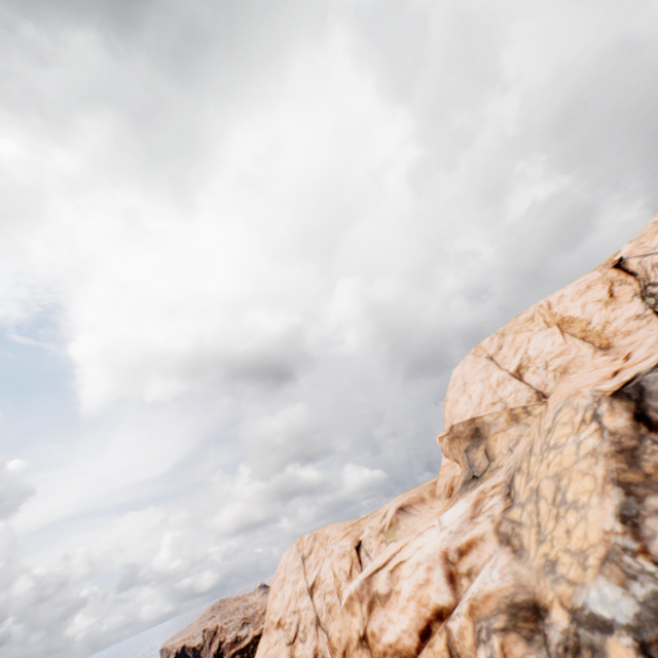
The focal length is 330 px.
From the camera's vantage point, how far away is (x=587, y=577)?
9.10 metres

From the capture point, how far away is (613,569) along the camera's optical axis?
8547 millimetres

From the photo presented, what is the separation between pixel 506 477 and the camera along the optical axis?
1548 cm

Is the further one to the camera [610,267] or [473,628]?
[610,267]

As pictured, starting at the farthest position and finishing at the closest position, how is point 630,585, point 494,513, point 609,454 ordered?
point 494,513 → point 609,454 → point 630,585

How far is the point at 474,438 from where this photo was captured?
32375 mm

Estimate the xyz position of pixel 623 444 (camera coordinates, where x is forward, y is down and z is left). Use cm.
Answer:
(1002, 352, -897)

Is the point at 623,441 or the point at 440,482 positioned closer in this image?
the point at 623,441

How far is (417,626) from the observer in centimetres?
1358

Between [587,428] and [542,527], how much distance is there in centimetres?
381

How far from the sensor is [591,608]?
8.62 m

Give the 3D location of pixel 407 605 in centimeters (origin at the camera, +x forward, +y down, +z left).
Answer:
(1418, 1190, -339)

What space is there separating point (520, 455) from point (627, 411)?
5.43 metres

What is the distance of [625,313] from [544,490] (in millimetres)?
20047

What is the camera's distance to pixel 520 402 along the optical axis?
32125 mm

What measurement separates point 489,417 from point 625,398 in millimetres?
23934

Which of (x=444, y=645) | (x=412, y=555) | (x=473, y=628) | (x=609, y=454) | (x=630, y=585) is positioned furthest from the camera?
(x=412, y=555)

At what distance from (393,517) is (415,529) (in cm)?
330

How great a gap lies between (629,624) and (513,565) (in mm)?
4119

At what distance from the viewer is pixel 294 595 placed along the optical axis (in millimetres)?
45219

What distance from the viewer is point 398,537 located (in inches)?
1235

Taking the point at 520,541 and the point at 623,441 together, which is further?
the point at 520,541

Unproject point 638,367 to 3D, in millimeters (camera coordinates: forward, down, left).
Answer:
(11438, 1340, -10776)
